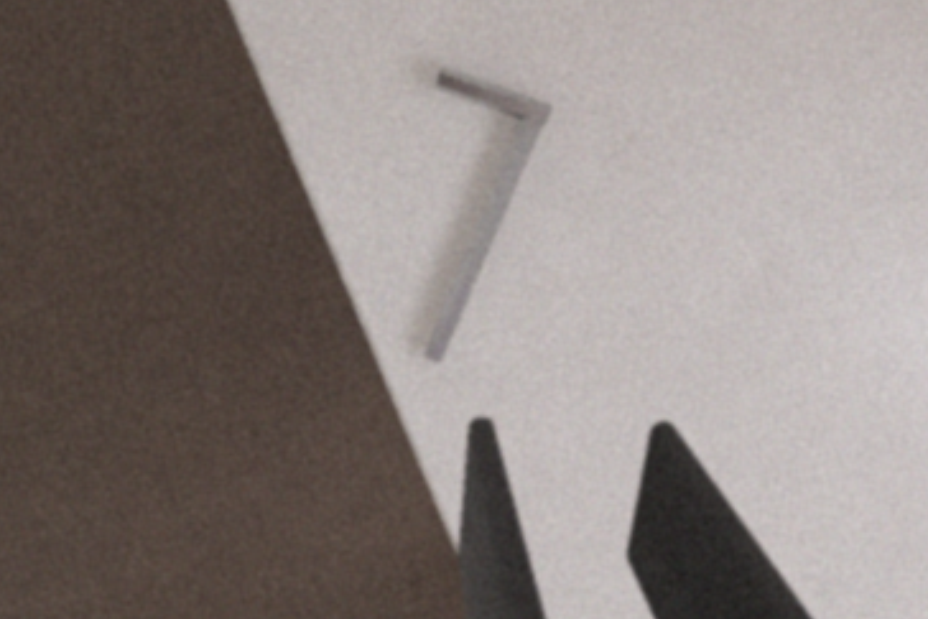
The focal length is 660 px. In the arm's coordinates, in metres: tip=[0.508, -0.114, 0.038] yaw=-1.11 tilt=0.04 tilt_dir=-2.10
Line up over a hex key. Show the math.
Hex key: at (498, 194)
Going straight down, the gripper lands at: (448, 199)
Error right in the image ~ 0.014 m
Error up in the image ~ 0.003 m
Image right, in the arm's axes = (cos(yaw), sin(yaw)) = (cos(-1.11), sin(-1.11)) = (0.445, -0.896)
Image up, in the arm's axes = (-sin(yaw), cos(yaw)) = (0.896, 0.445)
Move = error right * image right + error up * image up = 0.014 * (0.445, -0.896) + 0.003 * (0.896, 0.445) = (0.009, -0.011) m
Target = tip + move = (0.508, -0.114) + (0.009, -0.011) = (0.517, -0.125) m
Length of the move = sqrt(0.009**2 + (-0.011)**2) = 0.014 m
Already lined up (within 0.02 m)? 0.014 < 0.02, so yes
